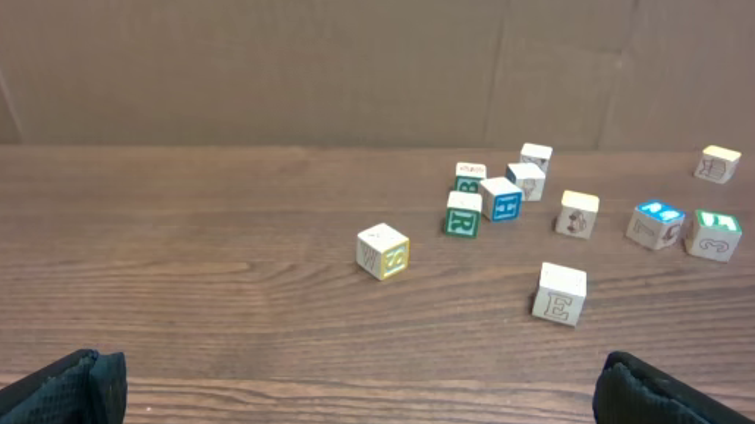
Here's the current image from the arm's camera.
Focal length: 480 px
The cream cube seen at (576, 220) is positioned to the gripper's right.
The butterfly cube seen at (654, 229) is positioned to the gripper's right.
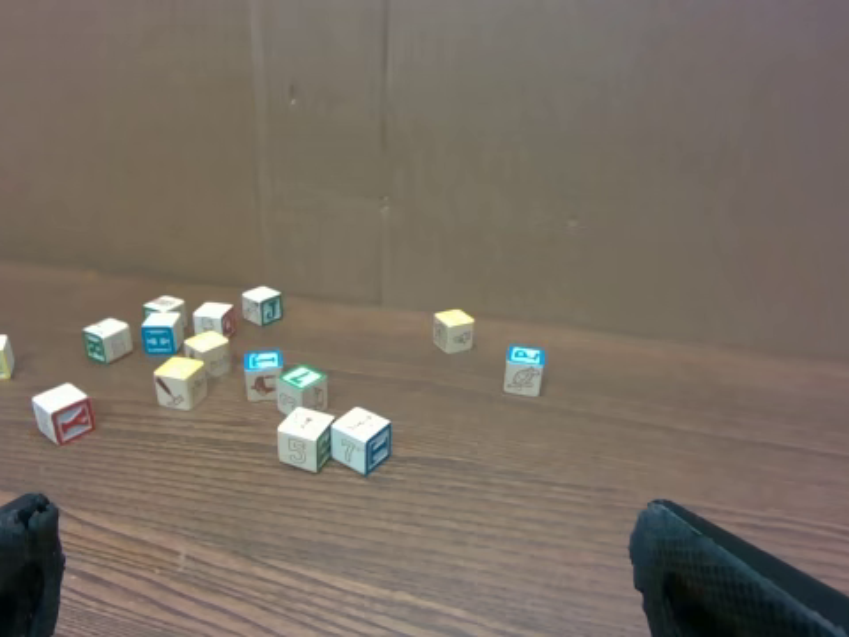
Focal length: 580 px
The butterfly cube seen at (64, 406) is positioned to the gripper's left.
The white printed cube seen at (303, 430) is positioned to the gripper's left.
